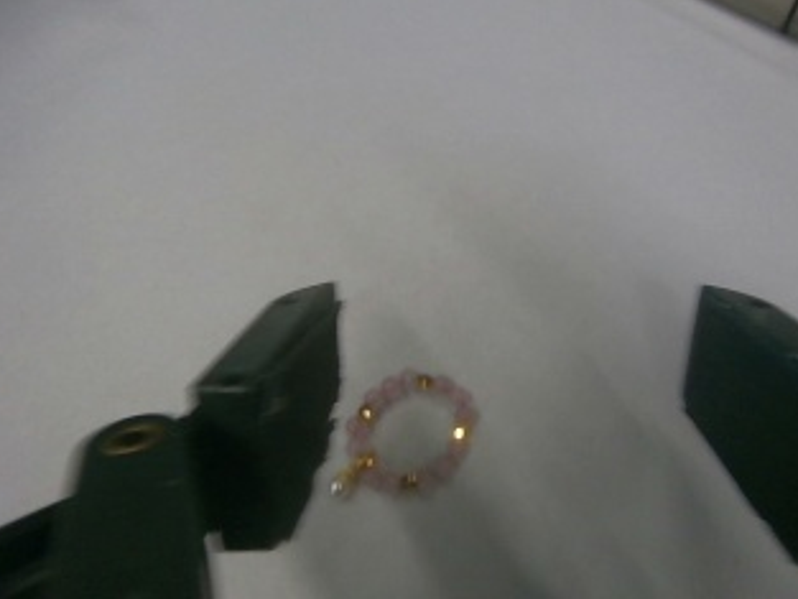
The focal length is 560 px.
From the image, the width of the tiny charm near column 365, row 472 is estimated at 0.027 m.
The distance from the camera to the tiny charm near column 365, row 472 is 0.117 m.
